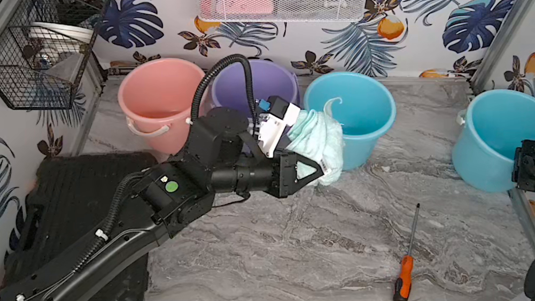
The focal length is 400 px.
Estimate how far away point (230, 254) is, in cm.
90.1
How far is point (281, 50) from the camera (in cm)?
119.7
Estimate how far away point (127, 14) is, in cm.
109.2
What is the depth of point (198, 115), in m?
0.507
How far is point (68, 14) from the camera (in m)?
0.960
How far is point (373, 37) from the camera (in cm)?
114.8
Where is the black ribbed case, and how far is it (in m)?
(67, 198), 0.896 m
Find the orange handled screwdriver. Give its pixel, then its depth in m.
(401, 293), 0.818 m
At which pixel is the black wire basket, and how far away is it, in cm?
(35, 52), 84.8 cm
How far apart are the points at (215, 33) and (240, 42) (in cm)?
8.0
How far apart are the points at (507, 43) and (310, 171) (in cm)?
82.4
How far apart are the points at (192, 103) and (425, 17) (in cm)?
84.7
